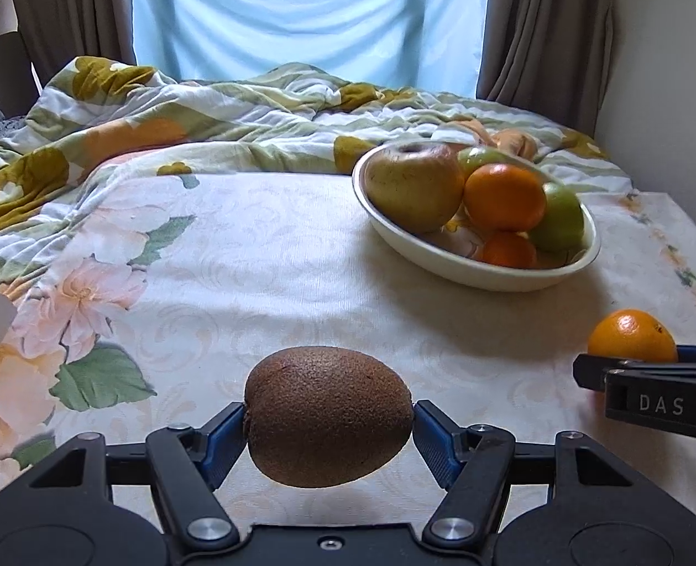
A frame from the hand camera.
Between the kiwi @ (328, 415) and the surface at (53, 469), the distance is 3.0 inches.
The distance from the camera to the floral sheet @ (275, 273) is 10.3 inches.
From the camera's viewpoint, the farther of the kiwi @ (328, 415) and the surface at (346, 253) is the surface at (346, 253).
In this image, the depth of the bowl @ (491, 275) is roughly 9.0 inches.
